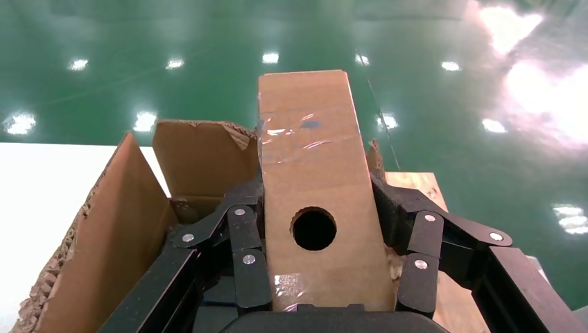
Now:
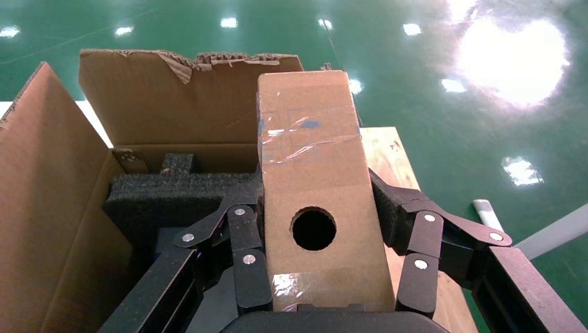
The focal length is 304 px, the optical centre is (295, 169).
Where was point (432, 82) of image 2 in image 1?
[473, 126]
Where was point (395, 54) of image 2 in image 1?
[434, 97]
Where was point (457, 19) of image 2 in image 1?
[499, 62]
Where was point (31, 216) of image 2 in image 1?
[105, 268]
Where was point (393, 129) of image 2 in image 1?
[431, 175]
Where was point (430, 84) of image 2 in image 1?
[471, 129]
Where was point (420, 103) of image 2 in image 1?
[460, 148]
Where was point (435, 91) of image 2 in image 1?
[477, 136]
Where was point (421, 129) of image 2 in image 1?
[460, 175]
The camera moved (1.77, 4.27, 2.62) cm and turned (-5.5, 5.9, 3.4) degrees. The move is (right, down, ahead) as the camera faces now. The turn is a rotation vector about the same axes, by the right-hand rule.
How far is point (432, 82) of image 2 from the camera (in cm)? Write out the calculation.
Match in image 1: (473, 126)
Lens distortion: small
Corrected for the turn = (473, 126) rotated by (5.5, -5.9, -3.4) degrees = (433, 89)
Disparity in y = 89 - 82 = 7 px, too small to triangulate
Depth ≈ 182.4 cm
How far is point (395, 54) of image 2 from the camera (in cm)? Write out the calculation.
Match in image 1: (434, 97)
Lens distortion: small
Corrected for the turn = (434, 97) rotated by (5.5, -5.9, -3.4) degrees = (396, 62)
Disparity in y = 62 - 54 = 8 px, too small to triangulate
Depth ≈ 192.6 cm
